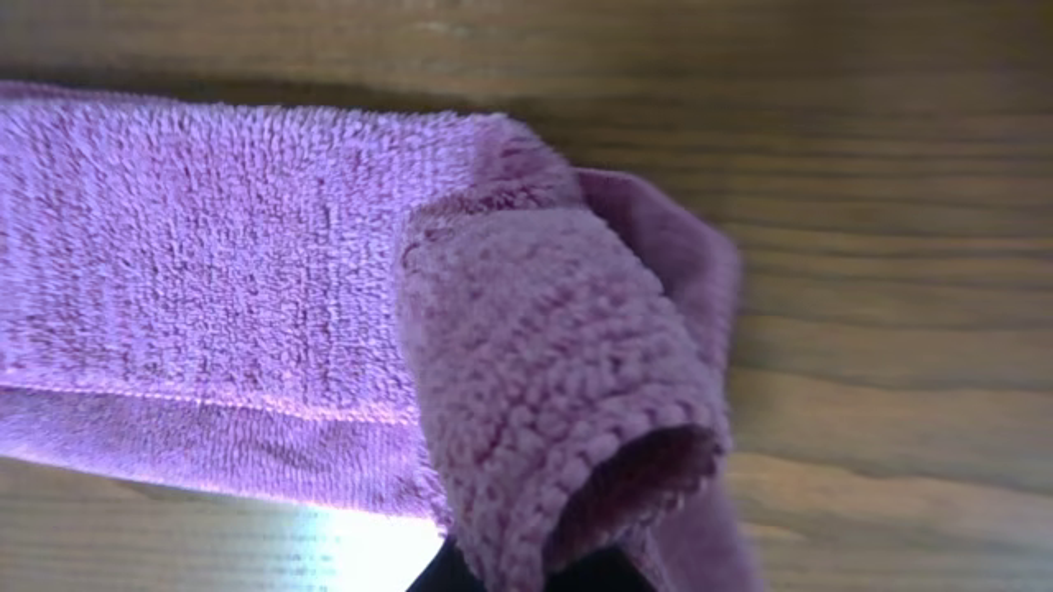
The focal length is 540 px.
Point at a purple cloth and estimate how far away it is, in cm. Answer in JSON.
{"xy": [349, 311], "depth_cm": 14.2}
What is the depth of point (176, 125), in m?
0.14
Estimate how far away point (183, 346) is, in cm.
14.9
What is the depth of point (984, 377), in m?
0.14
